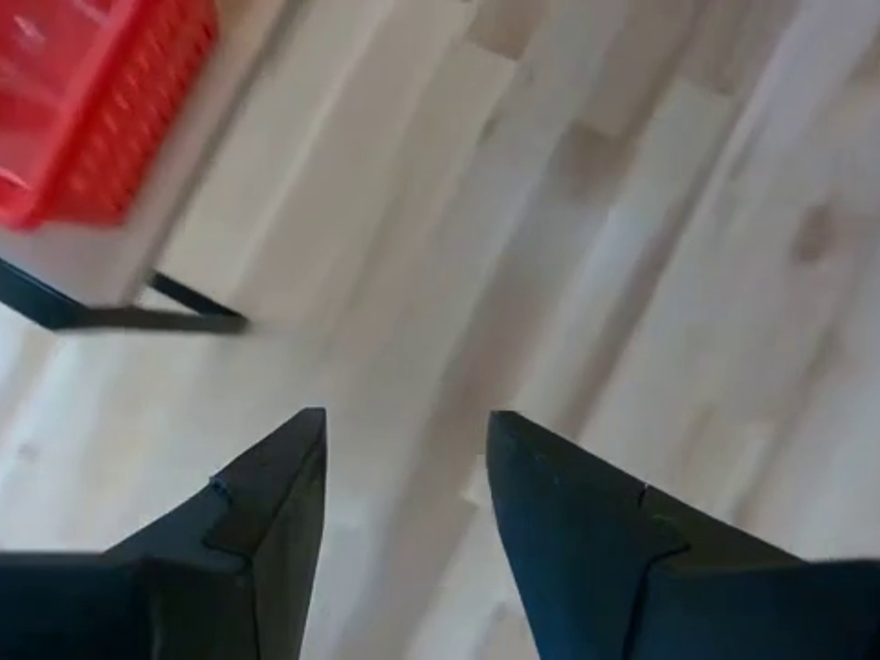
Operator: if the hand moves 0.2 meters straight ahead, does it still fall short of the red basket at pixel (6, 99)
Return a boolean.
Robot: false
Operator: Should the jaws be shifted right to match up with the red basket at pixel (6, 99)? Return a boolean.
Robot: false
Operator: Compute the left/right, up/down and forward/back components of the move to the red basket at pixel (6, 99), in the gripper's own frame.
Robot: left by 0.152 meters; up by 0.064 meters; forward by 0.153 meters
